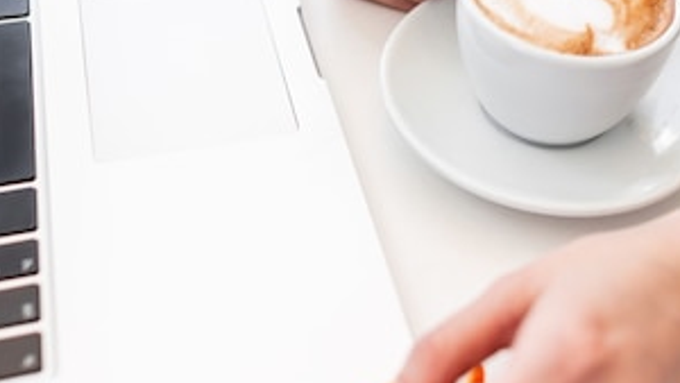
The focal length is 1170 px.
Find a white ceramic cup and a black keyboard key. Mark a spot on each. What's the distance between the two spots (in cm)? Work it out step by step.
White ceramic cup: pixel (563, 28), depth ~ 51.0 cm
Black keyboard key: pixel (7, 105), depth ~ 51.9 cm
Difference across the image ~ 24.7 cm
Depth difference = 51.9 - 51.0 = 0.9 cm
Straight-line distance = sqrt(difference across the image**2 + depth difference**2) = sqrt(24.7**2 + 0.9**2) = 24.7 cm
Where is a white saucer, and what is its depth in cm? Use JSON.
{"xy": [540, 168], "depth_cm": 53.4}
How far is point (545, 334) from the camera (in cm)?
40.8
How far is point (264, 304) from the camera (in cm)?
45.7
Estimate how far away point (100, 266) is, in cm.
46.2
